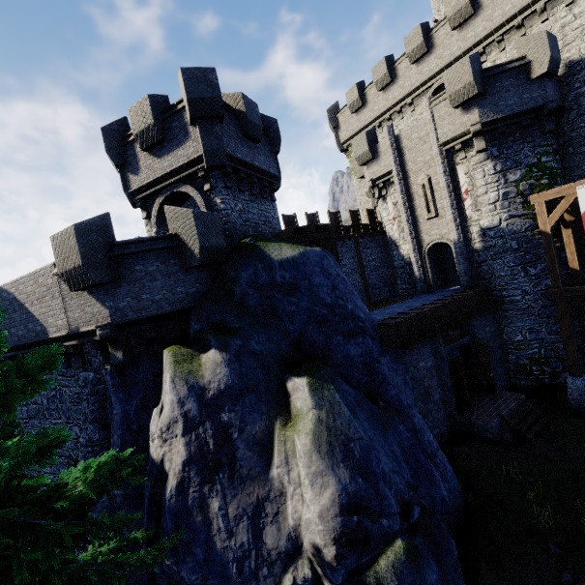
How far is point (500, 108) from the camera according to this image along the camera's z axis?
15.9m

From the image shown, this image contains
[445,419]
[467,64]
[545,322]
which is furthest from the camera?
[545,322]

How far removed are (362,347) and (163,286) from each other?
714cm

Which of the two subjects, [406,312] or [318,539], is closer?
[318,539]

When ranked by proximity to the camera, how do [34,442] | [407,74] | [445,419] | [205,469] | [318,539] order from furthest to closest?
[407,74], [445,419], [205,469], [318,539], [34,442]

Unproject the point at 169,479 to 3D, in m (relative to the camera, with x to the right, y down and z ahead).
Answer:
(-3.08, 4.67, 7.70)

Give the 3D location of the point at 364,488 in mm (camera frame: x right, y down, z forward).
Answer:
(1690, 4649, 7398)

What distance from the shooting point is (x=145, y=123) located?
12.8m

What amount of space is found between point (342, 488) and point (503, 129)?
18337mm

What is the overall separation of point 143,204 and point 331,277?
9.65 meters

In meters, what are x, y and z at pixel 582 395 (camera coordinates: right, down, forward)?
(12.69, 4.52, 13.85)

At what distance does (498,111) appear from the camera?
1590 centimetres

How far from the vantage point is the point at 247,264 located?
446 inches

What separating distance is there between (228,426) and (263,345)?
2.47 m

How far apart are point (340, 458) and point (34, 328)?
474 inches

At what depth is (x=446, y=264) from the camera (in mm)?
21436

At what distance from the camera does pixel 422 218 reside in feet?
65.8

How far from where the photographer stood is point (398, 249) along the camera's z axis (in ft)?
72.2

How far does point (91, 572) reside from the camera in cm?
549

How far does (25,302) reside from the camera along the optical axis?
11.7m

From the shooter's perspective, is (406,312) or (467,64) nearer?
(406,312)

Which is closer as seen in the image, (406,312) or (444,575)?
(444,575)

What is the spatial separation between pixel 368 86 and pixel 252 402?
27320 millimetres
